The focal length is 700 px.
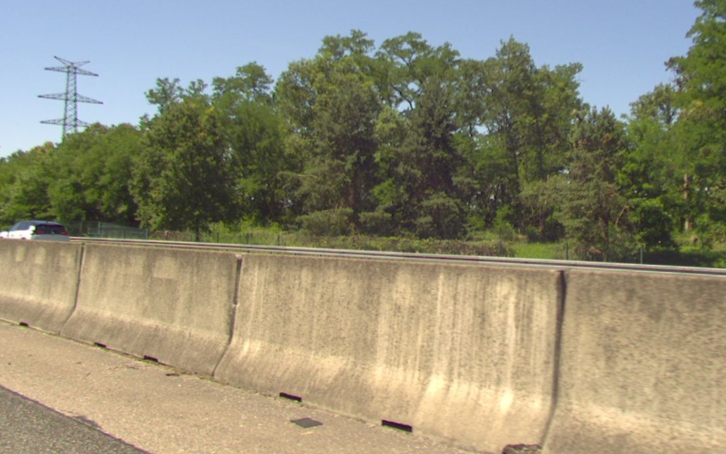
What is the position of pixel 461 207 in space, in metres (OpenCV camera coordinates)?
(9.01, -1.74, 63.02)

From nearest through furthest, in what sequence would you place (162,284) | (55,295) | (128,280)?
(162,284) → (128,280) → (55,295)

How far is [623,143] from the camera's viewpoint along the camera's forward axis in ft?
199

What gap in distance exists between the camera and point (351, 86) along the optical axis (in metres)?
62.2

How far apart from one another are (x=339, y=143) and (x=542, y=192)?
22.1 m

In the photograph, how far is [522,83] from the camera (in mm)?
77431

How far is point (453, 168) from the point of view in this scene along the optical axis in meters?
63.1

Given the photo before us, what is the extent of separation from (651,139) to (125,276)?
5767 centimetres

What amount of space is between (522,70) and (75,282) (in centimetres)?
7206

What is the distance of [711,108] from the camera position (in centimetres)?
5188

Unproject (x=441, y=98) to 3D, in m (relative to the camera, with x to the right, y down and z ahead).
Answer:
(7.28, -11.55, 64.20)

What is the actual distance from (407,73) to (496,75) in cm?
987

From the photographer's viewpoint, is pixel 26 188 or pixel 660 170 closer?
pixel 660 170

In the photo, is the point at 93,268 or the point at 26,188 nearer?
the point at 93,268

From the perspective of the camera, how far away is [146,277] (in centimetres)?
797

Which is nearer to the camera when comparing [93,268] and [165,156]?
[93,268]

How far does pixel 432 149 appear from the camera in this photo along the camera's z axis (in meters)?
64.6

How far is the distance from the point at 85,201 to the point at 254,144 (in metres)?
18.5

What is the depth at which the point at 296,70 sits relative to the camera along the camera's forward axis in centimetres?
7670

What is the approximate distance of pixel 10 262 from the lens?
35.9 ft

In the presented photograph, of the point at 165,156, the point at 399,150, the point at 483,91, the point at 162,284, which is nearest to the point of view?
the point at 162,284

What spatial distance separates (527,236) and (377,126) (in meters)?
20.3

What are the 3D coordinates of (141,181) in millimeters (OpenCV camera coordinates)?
(-20176, -4161, 66323)
